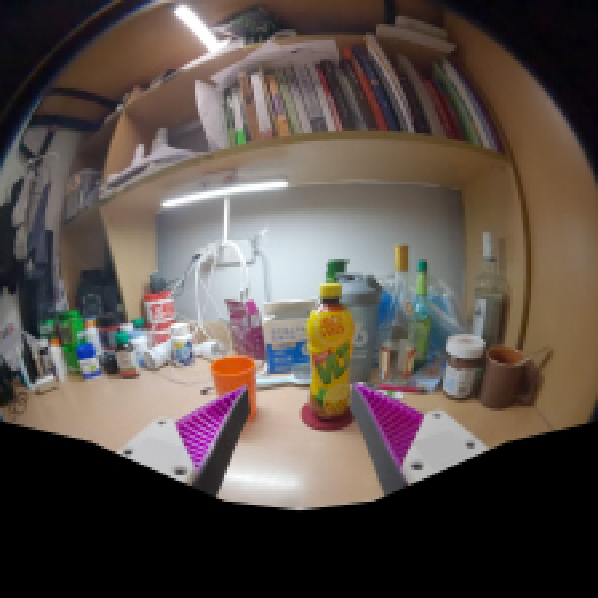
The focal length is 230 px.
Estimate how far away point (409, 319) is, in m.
0.409
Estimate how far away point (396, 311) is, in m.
0.419
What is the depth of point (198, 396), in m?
0.405
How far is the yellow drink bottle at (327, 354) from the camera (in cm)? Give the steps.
Real span ~ 5.7 cm
Endpoints: (311, 354), (351, 356)
Span in pixels = sqrt((351 - 311)**2 + (356 - 354)**2) = 40 px
Depth = focal length * real span / span in pixels = 230 * 5.7 / 40 = 32.8 cm
